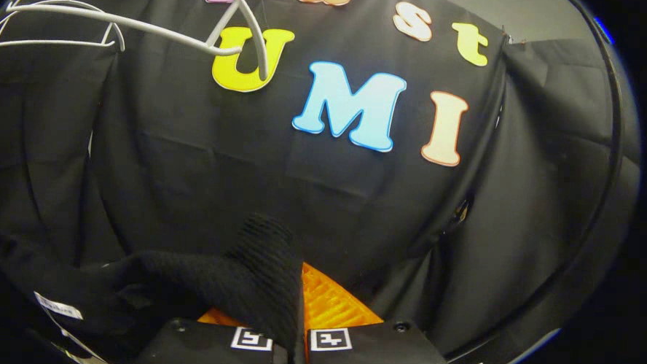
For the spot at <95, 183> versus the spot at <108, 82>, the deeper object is the spot at <95, 183>.
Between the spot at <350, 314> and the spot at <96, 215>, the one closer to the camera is the spot at <350, 314>.
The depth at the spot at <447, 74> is 727 mm.
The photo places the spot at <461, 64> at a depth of 719 mm.
